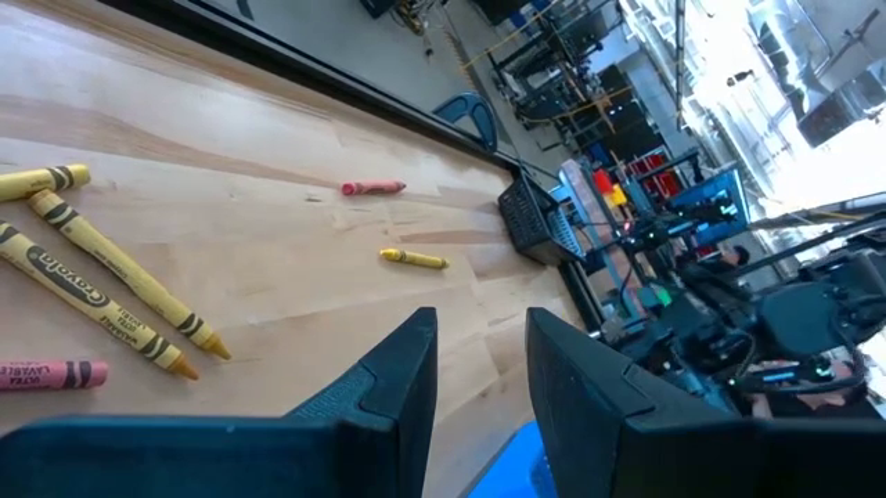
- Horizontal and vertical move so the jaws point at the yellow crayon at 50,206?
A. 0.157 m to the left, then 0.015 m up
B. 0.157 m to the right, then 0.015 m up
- A
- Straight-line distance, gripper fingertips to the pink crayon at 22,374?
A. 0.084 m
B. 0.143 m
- B
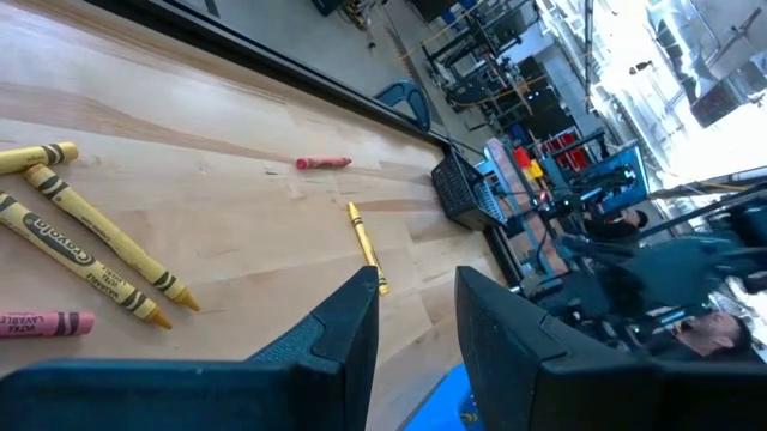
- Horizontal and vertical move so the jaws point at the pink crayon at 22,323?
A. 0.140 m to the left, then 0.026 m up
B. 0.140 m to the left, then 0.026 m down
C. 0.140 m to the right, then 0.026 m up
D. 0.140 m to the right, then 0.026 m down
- B
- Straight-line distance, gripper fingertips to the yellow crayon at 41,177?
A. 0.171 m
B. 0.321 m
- A
